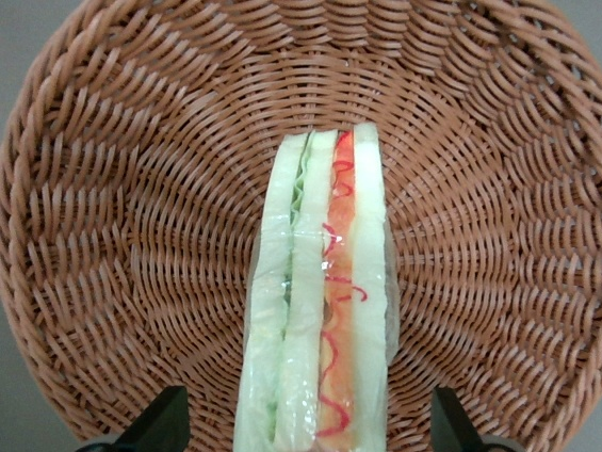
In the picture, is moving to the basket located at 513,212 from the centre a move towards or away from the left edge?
away from
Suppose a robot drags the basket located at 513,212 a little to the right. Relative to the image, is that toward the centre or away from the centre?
away from the centre
